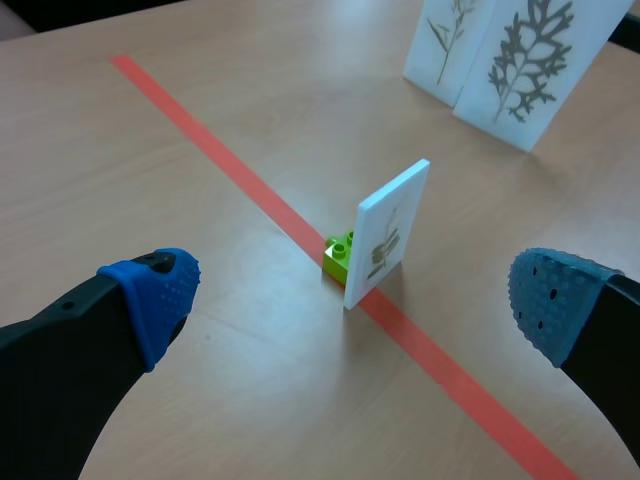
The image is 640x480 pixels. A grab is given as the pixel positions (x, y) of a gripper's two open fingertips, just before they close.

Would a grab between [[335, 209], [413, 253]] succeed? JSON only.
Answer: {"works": true}

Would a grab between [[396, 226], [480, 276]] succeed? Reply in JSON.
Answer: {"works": false, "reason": "finger_hits_object"}

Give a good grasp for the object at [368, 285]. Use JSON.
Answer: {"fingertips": [[354, 194], [424, 242]]}

